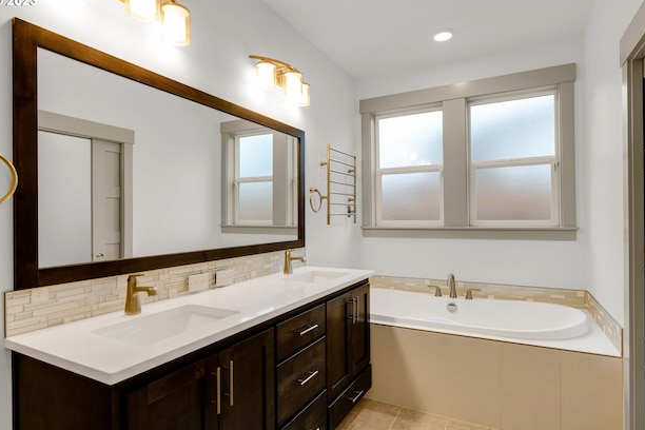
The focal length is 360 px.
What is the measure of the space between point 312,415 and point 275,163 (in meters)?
1.52

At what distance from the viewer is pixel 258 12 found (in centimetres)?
231

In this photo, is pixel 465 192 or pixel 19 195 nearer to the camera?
pixel 19 195

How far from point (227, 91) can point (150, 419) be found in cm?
165

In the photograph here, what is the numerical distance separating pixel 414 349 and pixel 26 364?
6.73ft

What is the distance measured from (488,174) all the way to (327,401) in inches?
92.3

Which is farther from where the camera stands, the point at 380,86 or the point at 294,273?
the point at 380,86

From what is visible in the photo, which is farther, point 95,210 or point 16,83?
point 95,210

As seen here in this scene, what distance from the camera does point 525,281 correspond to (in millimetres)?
2996

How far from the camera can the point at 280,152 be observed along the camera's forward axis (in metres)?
2.50

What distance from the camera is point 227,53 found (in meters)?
2.07

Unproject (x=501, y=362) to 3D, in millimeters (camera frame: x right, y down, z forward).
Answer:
(1085, 893, 2194)

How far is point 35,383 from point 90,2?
134 centimetres

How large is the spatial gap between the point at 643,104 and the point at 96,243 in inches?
97.6

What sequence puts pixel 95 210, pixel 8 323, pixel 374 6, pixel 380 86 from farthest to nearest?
pixel 380 86
pixel 374 6
pixel 95 210
pixel 8 323

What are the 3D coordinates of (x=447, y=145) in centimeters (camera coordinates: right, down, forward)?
(112, -62, 326)

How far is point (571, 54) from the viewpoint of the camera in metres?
2.82

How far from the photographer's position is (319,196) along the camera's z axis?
2.93 m

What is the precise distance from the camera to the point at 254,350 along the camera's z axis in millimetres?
1383

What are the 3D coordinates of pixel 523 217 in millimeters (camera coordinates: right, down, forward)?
(1704, 22, 3070)

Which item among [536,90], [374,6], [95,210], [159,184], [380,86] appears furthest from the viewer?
[380,86]

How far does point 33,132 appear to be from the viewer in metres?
1.21

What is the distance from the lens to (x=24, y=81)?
119 centimetres
